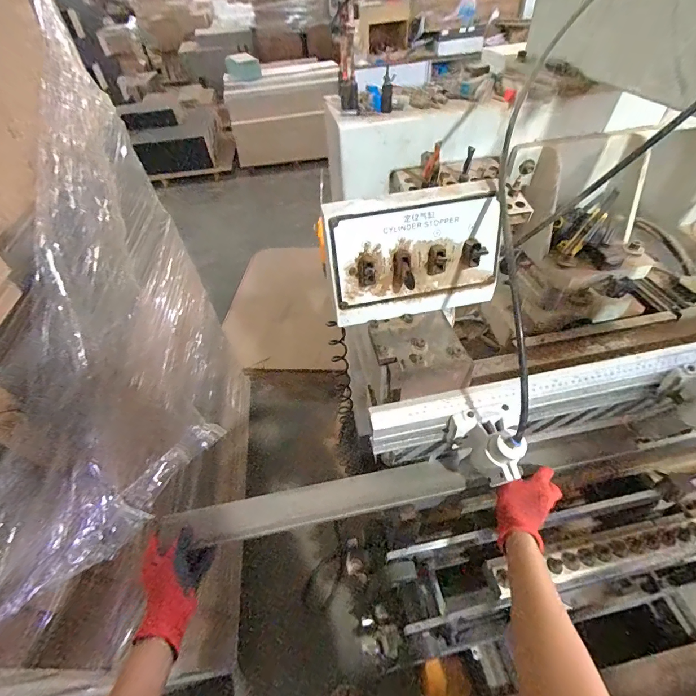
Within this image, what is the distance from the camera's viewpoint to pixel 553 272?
0.759m

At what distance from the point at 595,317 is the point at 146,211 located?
1133 mm

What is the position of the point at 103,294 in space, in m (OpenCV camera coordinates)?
(-0.475, -0.105, 0.723)

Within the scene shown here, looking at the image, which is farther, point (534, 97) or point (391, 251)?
point (534, 97)

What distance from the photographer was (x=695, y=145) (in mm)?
854

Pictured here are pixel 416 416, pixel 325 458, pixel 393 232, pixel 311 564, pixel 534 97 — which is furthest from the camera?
pixel 325 458

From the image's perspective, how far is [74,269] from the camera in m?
0.631

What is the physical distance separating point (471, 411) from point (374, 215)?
285mm

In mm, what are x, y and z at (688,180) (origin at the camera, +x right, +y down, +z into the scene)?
(820, -403, 896)

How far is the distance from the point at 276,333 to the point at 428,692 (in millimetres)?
1574

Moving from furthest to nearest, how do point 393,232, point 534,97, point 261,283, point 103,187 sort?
point 261,283
point 103,187
point 534,97
point 393,232

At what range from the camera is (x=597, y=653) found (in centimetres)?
111.3

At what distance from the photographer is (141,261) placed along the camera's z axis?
920mm

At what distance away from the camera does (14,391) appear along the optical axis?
503mm

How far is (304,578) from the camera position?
1.366m

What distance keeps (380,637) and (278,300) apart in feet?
5.172

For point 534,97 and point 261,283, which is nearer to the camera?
point 534,97

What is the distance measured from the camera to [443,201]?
0.446 metres

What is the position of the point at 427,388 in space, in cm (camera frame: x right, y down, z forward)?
(10.9, 5.6, 51.0)

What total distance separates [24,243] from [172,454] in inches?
19.18

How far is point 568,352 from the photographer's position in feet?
2.562

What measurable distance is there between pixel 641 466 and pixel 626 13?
0.818 metres

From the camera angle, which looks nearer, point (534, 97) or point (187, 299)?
point (534, 97)
